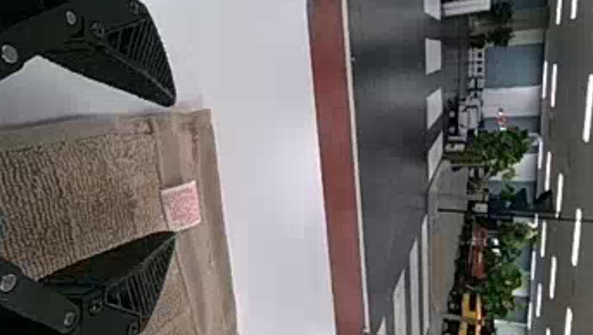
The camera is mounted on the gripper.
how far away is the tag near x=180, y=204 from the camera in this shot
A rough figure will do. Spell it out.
twenty-three centimetres
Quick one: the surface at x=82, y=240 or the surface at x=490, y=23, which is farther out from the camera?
the surface at x=490, y=23
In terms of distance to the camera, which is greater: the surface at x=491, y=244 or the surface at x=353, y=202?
the surface at x=491, y=244
